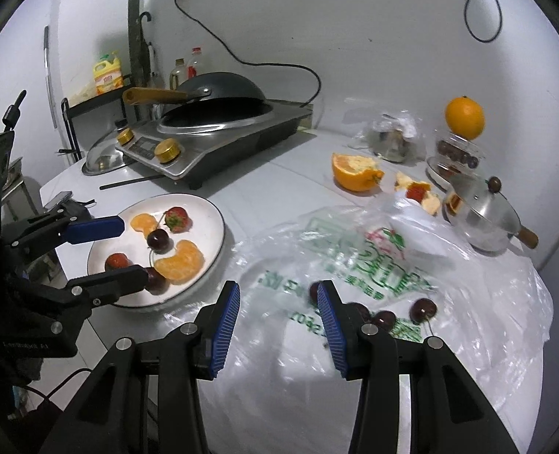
Input: I need to know which is nearer the camera, point (109, 234) or point (280, 283). Use a full sentence.
Output: For point (109, 234) versus point (280, 283), closer to the camera is point (109, 234).
Input: Report the depth value at point (202, 41). Use a full sentence.
Output: The depth at point (202, 41) is 59.8 cm.
Input: Who's farther from the camera here, point (233, 171) or point (208, 357)? Use a full sentence.
Output: Comparing point (208, 357) and point (233, 171), the more distant object is point (233, 171).
Input: depth from camera for point (232, 274)
Use a full sentence.
Output: Seen from the camera, point (232, 274) lies at a depth of 22.5 cm.
Input: Say the depth of point (164, 332). Use a full sentence.
Output: The distance between the lens and point (164, 332) is 18.0 cm.
